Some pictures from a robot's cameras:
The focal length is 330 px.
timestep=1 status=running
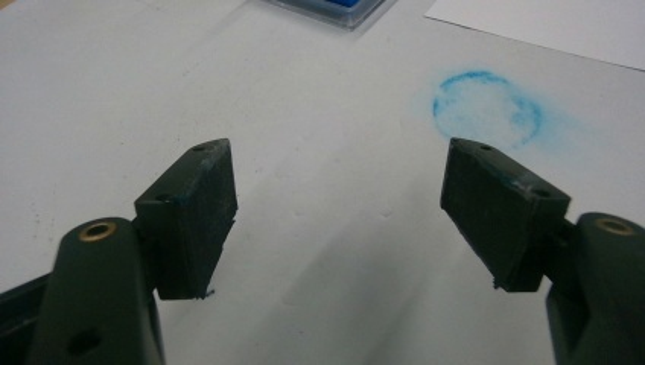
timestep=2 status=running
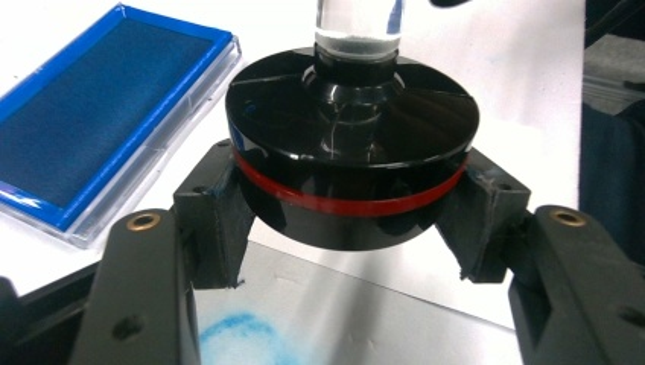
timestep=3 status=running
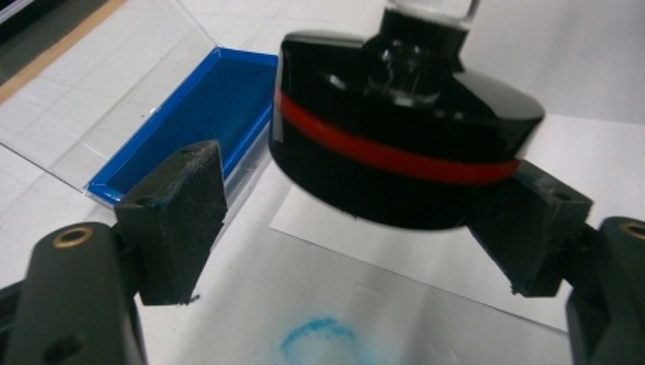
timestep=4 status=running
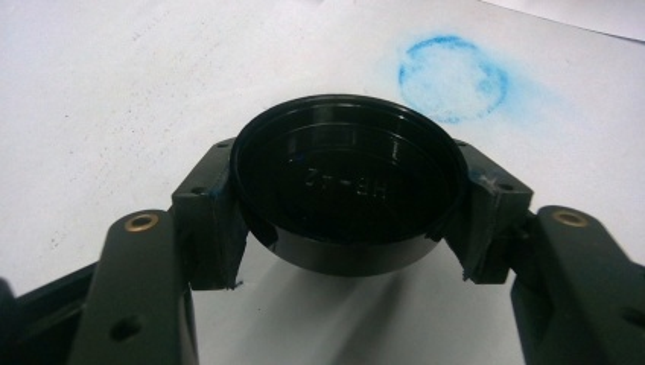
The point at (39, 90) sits 6.8 inches from the camera.
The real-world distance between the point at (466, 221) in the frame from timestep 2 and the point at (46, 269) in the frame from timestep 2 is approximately 6.5 inches.
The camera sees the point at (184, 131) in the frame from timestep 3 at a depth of 8.1 inches.
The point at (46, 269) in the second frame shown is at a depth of 5.4 inches.
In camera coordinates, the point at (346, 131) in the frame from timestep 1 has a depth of 6.2 inches.
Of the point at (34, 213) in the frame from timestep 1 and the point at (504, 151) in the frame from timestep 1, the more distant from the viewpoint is the point at (34, 213) in the frame from timestep 1.
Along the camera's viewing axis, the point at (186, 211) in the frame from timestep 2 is 2.6 inches out.
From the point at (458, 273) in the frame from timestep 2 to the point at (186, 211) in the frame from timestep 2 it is 4.4 inches.
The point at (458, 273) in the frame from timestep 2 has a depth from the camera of 5.3 inches.
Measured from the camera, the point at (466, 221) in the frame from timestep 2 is 3.1 inches away.
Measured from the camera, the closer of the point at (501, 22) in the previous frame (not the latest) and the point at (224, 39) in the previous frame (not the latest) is the point at (501, 22) in the previous frame (not the latest).
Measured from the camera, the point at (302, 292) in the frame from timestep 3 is 5.7 inches away.
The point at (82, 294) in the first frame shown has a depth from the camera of 2.0 inches.
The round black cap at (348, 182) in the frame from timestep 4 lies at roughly 4.0 inches from the camera.
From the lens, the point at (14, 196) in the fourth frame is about 5.7 inches away.
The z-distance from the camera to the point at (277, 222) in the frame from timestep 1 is 5.4 inches.
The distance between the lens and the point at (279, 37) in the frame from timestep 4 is 6.6 inches.
